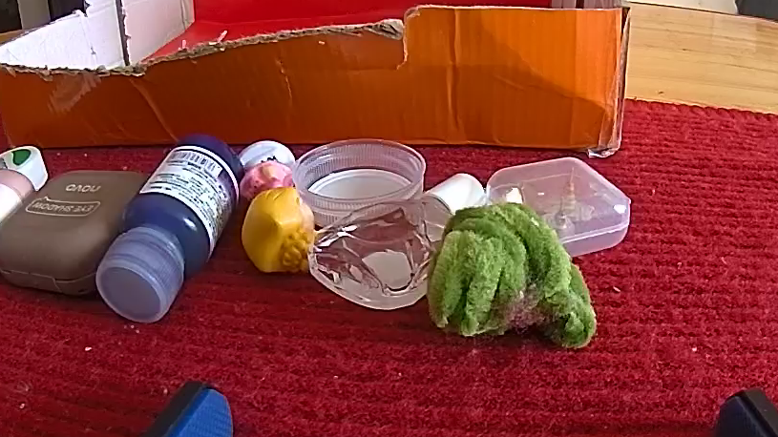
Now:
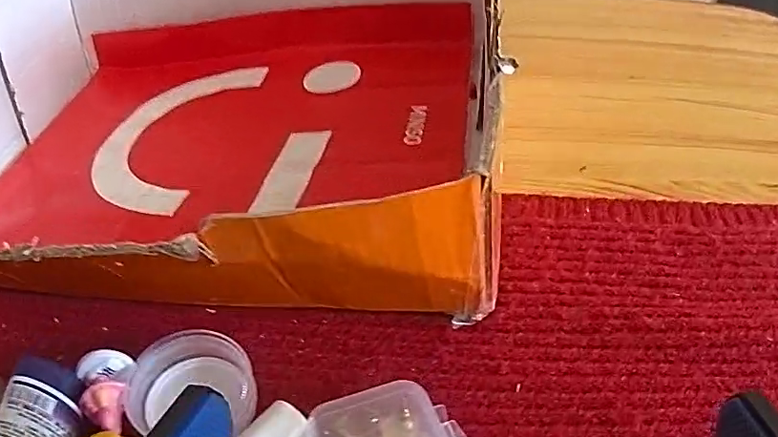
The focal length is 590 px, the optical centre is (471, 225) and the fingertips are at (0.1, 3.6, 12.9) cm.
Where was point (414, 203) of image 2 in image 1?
[577, 19]
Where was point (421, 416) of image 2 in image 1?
[589, 182]
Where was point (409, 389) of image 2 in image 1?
[575, 164]
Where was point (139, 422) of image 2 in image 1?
[308, 196]
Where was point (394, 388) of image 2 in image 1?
[562, 164]
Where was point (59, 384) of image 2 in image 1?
[225, 158]
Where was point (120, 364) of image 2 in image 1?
[284, 158]
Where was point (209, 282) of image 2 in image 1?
[377, 103]
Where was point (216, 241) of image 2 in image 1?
[414, 33]
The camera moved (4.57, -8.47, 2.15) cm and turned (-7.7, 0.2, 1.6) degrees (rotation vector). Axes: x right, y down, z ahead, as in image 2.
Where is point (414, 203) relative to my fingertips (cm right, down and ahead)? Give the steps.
In image 1: (577, 19)
Lens distortion: small
Corrected for the turn = (577, 19) rotated by (7.7, -0.2, -1.6) degrees = (574, -78)
Shift in y = -78 - 203 = -281 px
Pixels from centre = -78 - 225 = -303 px
Depth = (focal length · move down - pixels from centre · move ahead) / shift = (590 · (-8.47) - (-303) · 2.15) / (-281) = (-4997.3 - (-651.45)) / (-281) = -4345.85 / (-281) = 15.5 cm
Right of the camera = (x - centre x) · depth / focal length = (414 - 471) · 15.5 / 590 = -1.5 cm
Down from the camera = (y - centre y) · depth / focal length = (203 - 225) · 15.5 / 590 = -0.6 cm
Offset = (right, down, depth) - fingertips = (-1.5, -0.6, 15.5) - (0.1, 3.6, 12.9) = (-1.6, -4.2, 2.6) cm
Would the fingertips close on that exact spot? no
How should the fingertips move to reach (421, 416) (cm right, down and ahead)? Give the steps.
In image 1: (589, 182)
Lens distortion: small
Corrected for the turn = (589, 182) rotated by (7.7, -0.2, -1.6) degrees = (587, 98)
Shift in y = 98 - 416 = -318 px
Pixels from centre = 98 - 225 = -127 px
Depth = (focal length · move down - pixels from centre · move ahead) / shift = (590 · (-8.47) - (-127) · 2.15) / (-318) = (-4997.3 - (-273.05)) / (-318) = -4724.25 / (-318) = 14.9 cm
Right of the camera ≈ -1.3 cm
Down from the camera ≈ 5.0 cm
Offset = (right, down, depth) - fingertips = (-1.3, 5.0, 14.9) - (0.1, 3.6, 12.9) = (-1.4, 1.4, 2.0) cm
Would the fingertips close on that exact spot? no
